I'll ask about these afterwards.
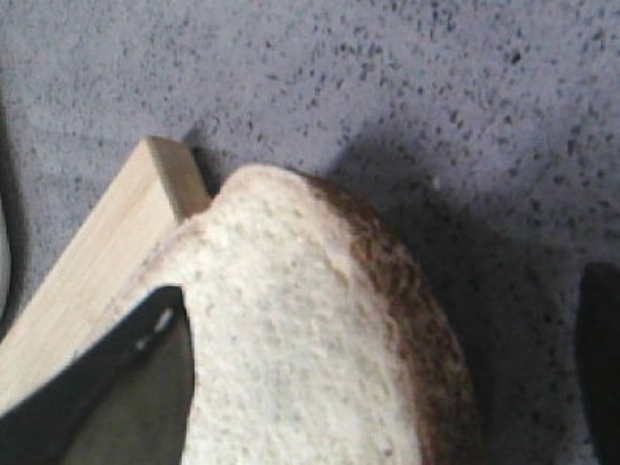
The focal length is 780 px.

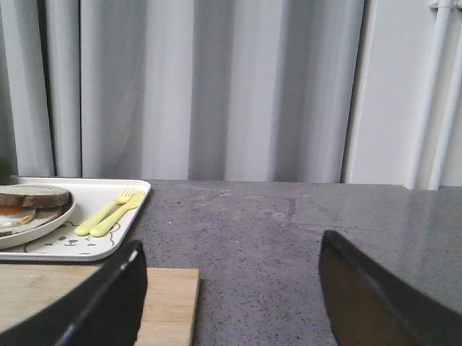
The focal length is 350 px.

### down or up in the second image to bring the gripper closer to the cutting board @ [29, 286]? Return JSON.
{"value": "down"}

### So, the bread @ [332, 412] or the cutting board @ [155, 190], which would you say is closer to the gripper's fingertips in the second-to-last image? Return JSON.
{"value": "bread"}

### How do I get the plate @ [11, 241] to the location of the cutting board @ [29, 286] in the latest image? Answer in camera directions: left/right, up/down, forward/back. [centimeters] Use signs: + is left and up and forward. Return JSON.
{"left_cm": -6.6, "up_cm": -3.1, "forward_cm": -7.8}

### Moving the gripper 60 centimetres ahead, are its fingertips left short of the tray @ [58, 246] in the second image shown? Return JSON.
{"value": false}

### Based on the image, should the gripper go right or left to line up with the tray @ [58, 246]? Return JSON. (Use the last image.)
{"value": "left"}

